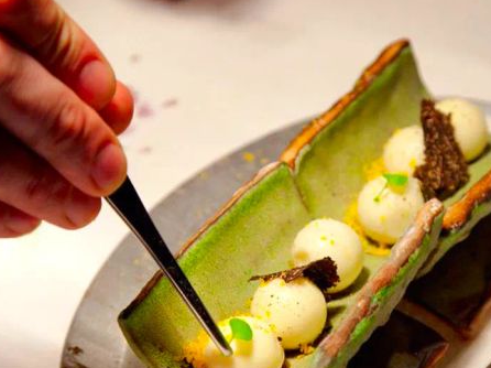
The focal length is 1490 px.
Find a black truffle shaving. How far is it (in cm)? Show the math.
Position in the image: (439, 155)
Opposite edges: (431, 100), (445, 197)
Size in the image = √((445 − 431)² + (197 − 100)²) = 98 px
Real size ≈ 3.5 cm
Depth = focal length × real size ÷ size in the image = 1490 × 3.5 ÷ 98 = 53.2 cm
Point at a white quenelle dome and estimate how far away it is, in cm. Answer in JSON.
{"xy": [246, 358], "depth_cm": 46.4}
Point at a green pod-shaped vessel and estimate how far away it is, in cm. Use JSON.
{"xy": [274, 233], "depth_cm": 51.8}
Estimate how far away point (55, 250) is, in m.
0.575
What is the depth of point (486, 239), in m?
0.535
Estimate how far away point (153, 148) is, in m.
0.631
